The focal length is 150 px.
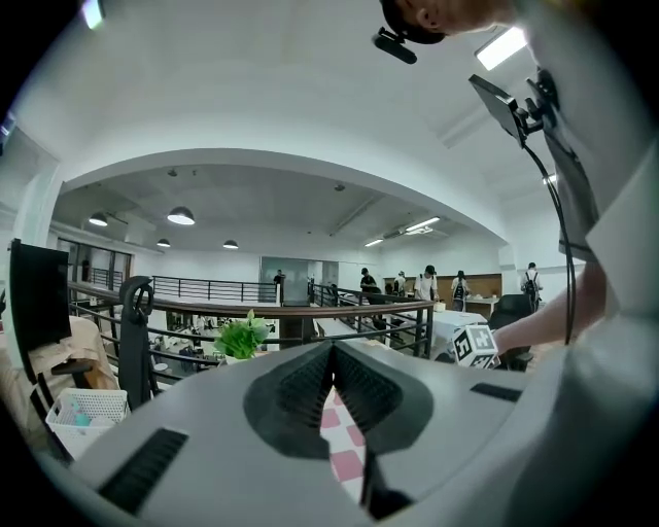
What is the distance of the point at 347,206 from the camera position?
418.9 cm

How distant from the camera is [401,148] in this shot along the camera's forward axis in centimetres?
148.4

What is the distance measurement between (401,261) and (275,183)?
4853 millimetres

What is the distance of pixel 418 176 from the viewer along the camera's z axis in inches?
59.02

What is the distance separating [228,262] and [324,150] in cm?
549.9

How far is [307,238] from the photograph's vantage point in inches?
223.05

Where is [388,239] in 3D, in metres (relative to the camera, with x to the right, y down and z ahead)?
(2.227, -0.953, 5.653)

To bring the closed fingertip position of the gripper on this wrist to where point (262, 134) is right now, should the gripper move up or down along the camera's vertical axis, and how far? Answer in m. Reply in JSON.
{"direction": "up", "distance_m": 1.126}

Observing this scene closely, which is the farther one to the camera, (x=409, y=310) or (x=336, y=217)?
(x=336, y=217)

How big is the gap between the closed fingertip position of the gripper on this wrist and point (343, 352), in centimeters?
1.8

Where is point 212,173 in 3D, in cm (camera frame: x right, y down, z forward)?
(-247.7, -192.3, 253.4)

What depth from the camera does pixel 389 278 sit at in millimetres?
5754

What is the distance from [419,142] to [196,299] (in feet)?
25.04

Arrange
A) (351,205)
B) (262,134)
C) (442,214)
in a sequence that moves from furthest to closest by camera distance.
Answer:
(351,205) → (442,214) → (262,134)

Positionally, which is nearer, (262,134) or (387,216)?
(262,134)

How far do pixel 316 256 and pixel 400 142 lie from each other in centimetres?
458.7

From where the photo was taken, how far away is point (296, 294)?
5.84 m

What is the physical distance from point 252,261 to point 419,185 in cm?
558.8

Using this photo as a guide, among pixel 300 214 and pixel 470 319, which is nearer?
pixel 470 319

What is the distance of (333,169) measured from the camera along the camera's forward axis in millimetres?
1226

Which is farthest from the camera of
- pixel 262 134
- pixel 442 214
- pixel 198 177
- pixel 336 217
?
pixel 336 217

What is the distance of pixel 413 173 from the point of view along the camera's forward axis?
58.09 inches

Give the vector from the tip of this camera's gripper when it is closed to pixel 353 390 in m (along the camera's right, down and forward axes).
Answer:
(0.006, 0.023, -0.032)

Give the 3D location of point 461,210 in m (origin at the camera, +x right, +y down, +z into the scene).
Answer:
(1.851, -0.759, 1.733)

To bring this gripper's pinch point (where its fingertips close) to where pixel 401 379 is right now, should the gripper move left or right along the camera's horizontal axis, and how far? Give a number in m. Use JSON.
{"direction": "right", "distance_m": 0.021}

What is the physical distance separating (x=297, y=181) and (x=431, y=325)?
11.596ft

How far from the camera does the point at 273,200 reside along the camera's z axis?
380.0 centimetres
